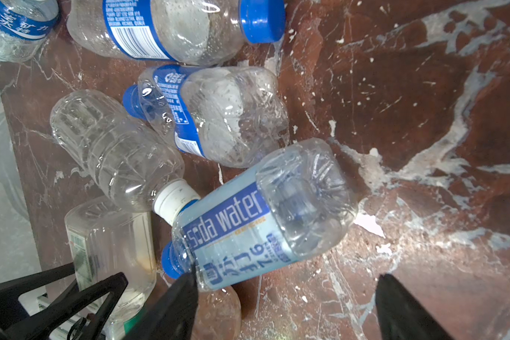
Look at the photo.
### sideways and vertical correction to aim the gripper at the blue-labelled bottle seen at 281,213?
Right 0.0 inches / up 0.2 inches.

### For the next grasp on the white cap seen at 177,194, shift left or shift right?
Left.

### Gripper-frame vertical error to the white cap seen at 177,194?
Down 1.3 inches.

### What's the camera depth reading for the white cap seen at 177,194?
7.7 inches.

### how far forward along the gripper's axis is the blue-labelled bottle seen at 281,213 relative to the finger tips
1.2 inches.

